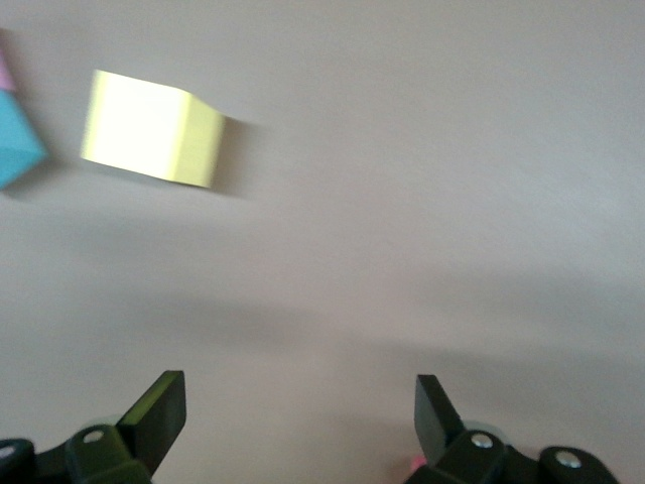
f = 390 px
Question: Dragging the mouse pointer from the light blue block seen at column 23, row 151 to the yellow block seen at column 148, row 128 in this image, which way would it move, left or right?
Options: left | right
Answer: right

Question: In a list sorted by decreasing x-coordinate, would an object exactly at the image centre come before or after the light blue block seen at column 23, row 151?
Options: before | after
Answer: before

